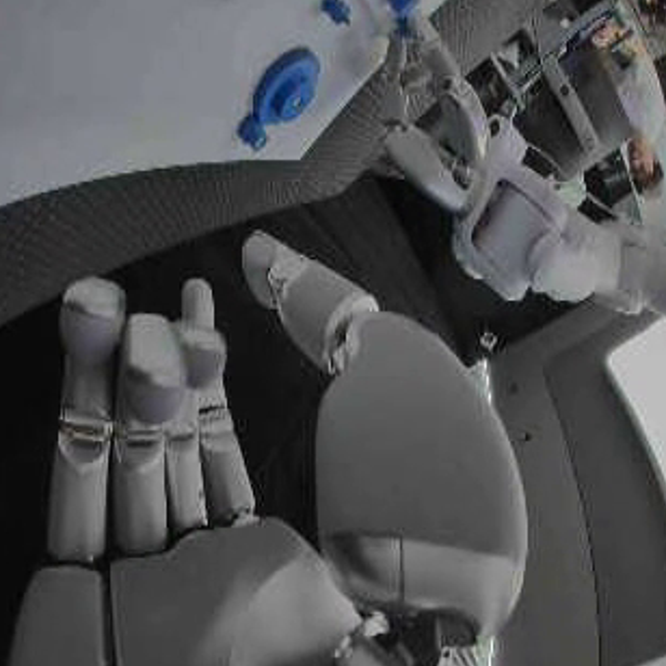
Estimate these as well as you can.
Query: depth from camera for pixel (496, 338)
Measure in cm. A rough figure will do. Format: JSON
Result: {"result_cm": 320}
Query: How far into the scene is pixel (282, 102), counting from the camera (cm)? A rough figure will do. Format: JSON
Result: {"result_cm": 20}
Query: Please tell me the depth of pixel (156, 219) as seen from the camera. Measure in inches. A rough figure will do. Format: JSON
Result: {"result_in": 9}
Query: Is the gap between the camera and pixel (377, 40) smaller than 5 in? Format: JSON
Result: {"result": false}
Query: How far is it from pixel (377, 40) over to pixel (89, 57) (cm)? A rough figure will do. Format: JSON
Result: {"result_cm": 26}
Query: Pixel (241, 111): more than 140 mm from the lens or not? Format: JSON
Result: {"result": true}
